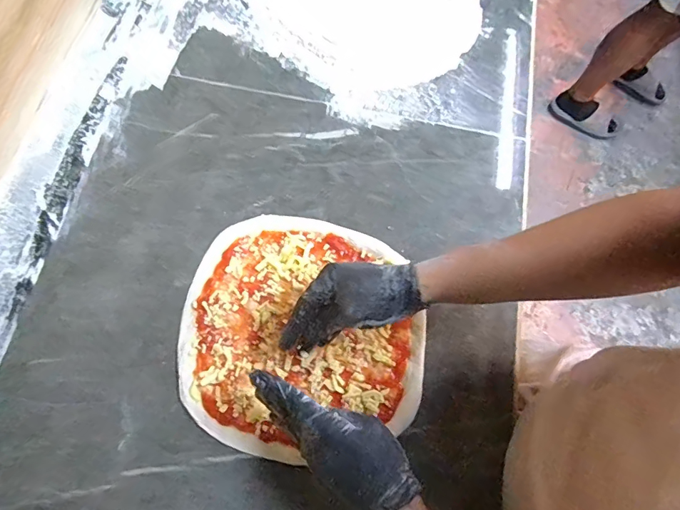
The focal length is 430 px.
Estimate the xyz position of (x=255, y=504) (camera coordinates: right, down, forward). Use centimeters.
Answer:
(-9.1, 27.0, 45.3)

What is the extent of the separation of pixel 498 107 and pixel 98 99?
0.587 m

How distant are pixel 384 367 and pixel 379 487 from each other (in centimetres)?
15.1

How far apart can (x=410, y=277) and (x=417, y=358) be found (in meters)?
0.145

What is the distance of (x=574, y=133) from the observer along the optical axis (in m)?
1.756

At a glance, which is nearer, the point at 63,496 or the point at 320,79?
the point at 63,496

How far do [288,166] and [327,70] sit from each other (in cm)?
16.9

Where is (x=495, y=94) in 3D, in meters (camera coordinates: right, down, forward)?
(0.236, -0.243, 0.668)

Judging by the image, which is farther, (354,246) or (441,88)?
(441,88)

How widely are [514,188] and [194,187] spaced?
447 millimetres

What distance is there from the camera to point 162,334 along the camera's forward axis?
519mm

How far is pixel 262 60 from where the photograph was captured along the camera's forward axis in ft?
2.199

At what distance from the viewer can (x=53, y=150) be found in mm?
596

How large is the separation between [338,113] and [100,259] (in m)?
0.381

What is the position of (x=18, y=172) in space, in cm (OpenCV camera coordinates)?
(-43.0, -10.9, 57.3)

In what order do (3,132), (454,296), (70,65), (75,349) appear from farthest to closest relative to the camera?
(70,65), (3,132), (75,349), (454,296)

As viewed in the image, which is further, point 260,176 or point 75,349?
point 260,176

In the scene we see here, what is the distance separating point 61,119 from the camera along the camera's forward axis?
610mm

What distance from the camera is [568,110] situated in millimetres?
1776

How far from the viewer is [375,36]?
687 mm

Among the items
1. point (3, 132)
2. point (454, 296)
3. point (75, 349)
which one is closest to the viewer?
point (454, 296)

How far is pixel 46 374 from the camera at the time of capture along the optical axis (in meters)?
0.487

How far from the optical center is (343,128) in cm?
63.0
